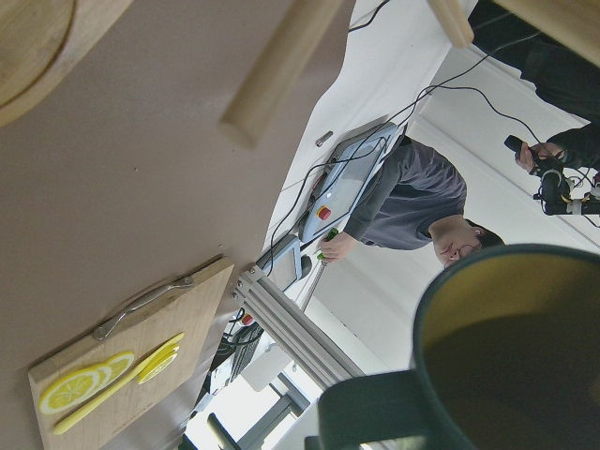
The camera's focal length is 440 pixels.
- camera-to-point 233,200 minus camera-to-point 142,123?
- About 17.5 cm.
- How far apart, point to point, are point 402,389 and point 233,200?
- About 36.7 cm.
- I need to know which is nearer the camera, point 231,265 or point 163,72.
- Point 163,72.
- Point 231,265 to point 187,280, how far?
- About 6.2 cm.
- Who is nearer to the camera, point 187,280 or point 332,405?
- Point 332,405.
- Say the depth of point 402,389.
- About 11.1 cm.
- If you stretched a string from point 332,405 straight to point 142,123, how long would it be?
- About 23.3 cm.
